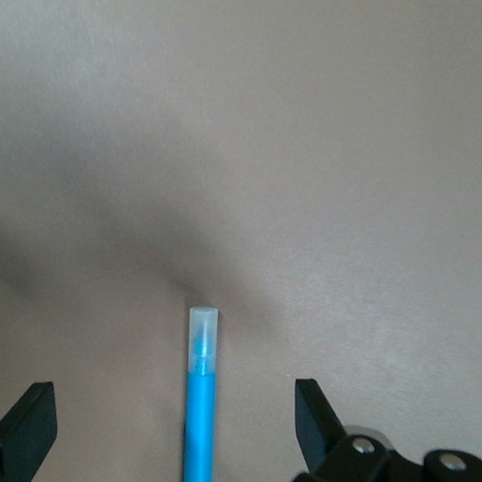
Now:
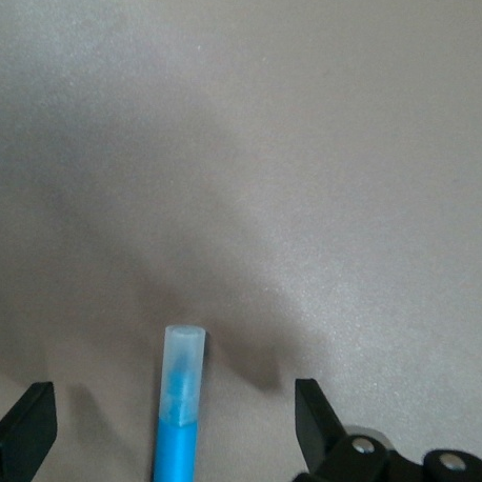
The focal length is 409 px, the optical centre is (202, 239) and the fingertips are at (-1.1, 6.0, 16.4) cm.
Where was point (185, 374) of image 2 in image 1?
[205, 339]
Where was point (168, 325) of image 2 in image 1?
[191, 306]
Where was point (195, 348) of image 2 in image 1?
[211, 321]
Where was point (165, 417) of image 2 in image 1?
[192, 370]
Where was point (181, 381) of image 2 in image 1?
[202, 344]
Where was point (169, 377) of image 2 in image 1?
[194, 342]
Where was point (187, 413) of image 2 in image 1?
[208, 366]
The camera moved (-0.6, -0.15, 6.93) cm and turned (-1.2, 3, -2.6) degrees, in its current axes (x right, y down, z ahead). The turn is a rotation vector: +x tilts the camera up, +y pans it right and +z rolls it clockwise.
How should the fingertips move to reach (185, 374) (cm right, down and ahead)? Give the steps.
In image 1: (205, 339)
Lens distortion: small
Corrected for the turn = (205, 339) rotated by (1.2, -3, 2.6) degrees = (179, 330)
Disparity in y = 330 - 374 = -44 px
Pixels from centre = 330 - 239 = 91 px
Depth = (focal length * move down - pixels from centre * move ahead) / disparity = (409 * (-0.15) - 91 * 6.93) / (-44) = (-61.35 - 630.63) / (-44) = -691.98 / (-44) = 15.7 cm
Right of the camera = (x - centre x) * depth / focal length = (185 - 202) * 15.7 / 409 = -0.7 cm
Down from the camera = (y - centre y) * depth / focal length = (374 - 239) * 15.7 / 409 = 5.2 cm
Offset = (right, down, depth) - fingertips = (-0.7, 5.2, 15.7) - (-1.1, 6.0, 16.4) = (0.4, -0.8, -0.7) cm
If I closed now, would that point be between the fingertips? yes
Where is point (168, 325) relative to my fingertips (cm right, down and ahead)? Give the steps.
In image 1: (191, 306)
Lens distortion: small
Corrected for the turn = (191, 306) rotated by (1.2, -3, 2.6) degrees = (167, 296)
Disparity in y = 296 - 325 = -29 px
Pixels from centre = 296 - 239 = 57 px
Depth = (focal length * move down - pixels from centre * move ahead) / disparity = (409 * (-0.15) - 57 * 6.93) / (-29) = (-61.35 - 395.01) / (-29) = -456.36 / (-29) = 15.7 cm
Right of the camera = (x - centre x) * depth / focal length = (168 - 202) * 15.7 / 409 = -1.3 cm
Down from the camera = (y - centre y) * depth / focal length = (325 - 239) * 15.7 / 409 = 3.3 cm
Offset = (right, down, depth) - fingertips = (-1.3, 3.3, 15.7) - (-1.1, 6.0, 16.4) = (-0.2, -2.7, -0.7) cm
If I closed now, would that point be between the fingertips? no
